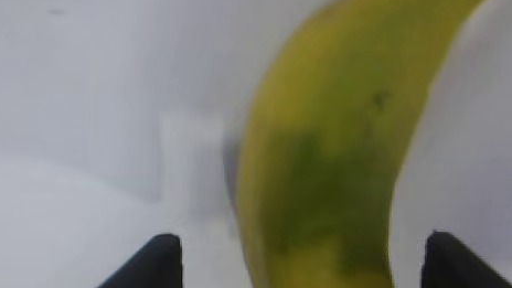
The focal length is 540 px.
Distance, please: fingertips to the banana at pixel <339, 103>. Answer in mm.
39 millimeters
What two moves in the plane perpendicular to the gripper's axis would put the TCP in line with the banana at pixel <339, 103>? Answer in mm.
right by 7 millimeters; up by 37 millimeters
